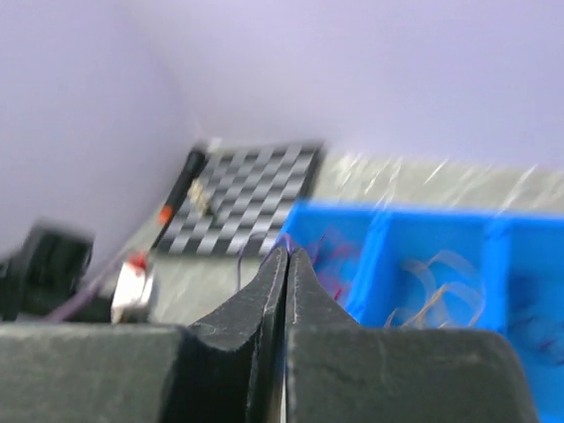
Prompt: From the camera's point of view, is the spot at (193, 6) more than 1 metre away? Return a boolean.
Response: False

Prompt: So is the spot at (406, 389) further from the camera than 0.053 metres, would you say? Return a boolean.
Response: False

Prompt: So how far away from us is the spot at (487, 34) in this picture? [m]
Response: Approximately 0.548 metres.

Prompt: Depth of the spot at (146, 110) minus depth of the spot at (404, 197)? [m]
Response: It's 0.263 metres deeper.

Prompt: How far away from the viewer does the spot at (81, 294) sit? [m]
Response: Its depth is about 0.514 metres.

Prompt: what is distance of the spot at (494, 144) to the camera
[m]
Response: Somewhere near 0.673 metres.

